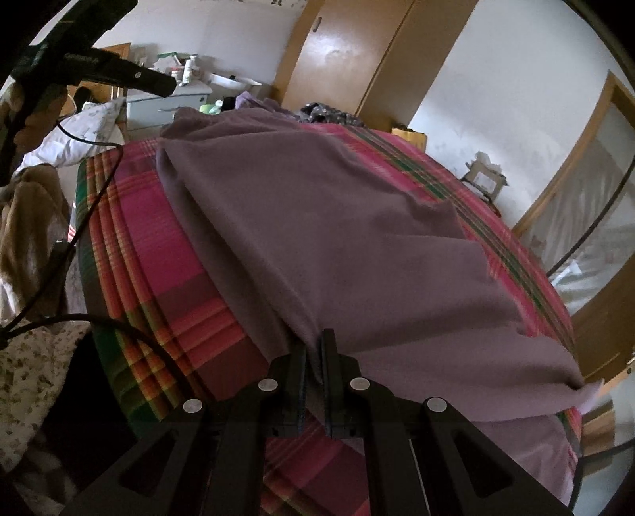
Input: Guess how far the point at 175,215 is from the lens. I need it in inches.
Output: 6.0
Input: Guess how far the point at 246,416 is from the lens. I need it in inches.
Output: 2.4
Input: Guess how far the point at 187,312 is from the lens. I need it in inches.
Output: 4.6
